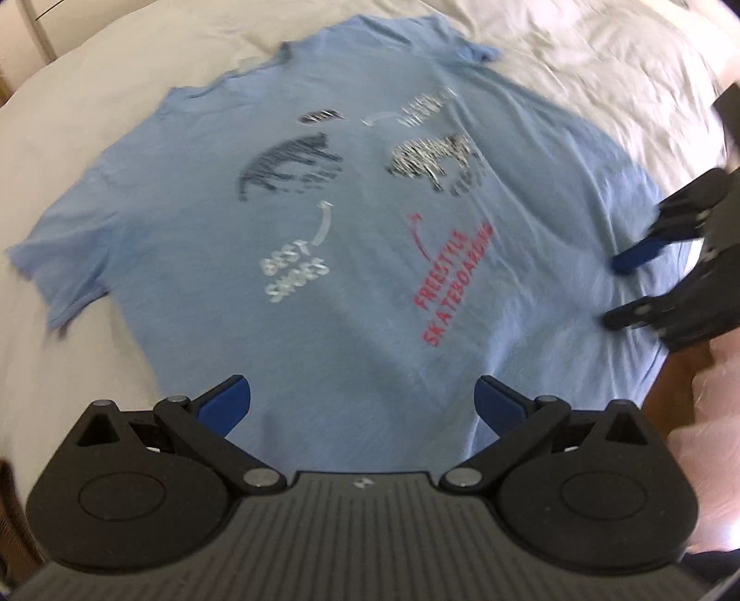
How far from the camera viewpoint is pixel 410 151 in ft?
0.848

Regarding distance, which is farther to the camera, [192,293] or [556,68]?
[556,68]

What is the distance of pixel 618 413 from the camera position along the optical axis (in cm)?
7.4

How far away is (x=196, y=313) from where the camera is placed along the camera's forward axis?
202 millimetres

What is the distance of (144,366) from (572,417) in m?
0.239

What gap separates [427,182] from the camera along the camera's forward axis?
0.790 ft

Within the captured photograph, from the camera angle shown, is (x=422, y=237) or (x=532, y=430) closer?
(x=532, y=430)

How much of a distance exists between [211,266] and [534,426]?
8.22 inches

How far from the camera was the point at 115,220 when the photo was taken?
0.801 ft

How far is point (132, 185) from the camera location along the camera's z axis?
0.267 metres

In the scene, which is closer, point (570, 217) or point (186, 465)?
point (186, 465)

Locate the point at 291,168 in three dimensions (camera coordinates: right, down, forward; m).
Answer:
(-0.059, -0.102, 0.251)

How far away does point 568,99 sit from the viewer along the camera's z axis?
31.5 cm

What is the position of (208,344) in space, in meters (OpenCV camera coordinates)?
(-0.097, 0.026, 0.195)

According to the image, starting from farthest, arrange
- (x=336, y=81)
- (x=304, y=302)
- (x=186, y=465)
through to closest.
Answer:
(x=336, y=81), (x=304, y=302), (x=186, y=465)

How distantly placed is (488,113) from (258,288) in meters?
0.260

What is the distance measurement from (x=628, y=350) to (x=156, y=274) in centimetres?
34.6

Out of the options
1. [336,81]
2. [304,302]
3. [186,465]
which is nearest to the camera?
[186,465]

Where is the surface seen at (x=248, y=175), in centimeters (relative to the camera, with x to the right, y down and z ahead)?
(-9.4, -9.9, 25.1)

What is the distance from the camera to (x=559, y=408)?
0.082m

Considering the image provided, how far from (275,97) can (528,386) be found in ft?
1.159

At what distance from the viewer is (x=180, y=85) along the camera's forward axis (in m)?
0.345

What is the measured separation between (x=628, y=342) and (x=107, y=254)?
0.418 m
